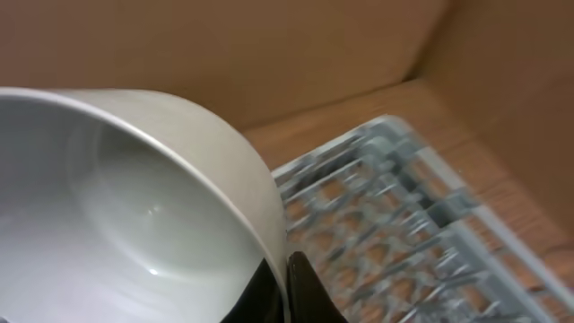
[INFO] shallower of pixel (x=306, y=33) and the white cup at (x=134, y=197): white cup at (x=134, y=197)
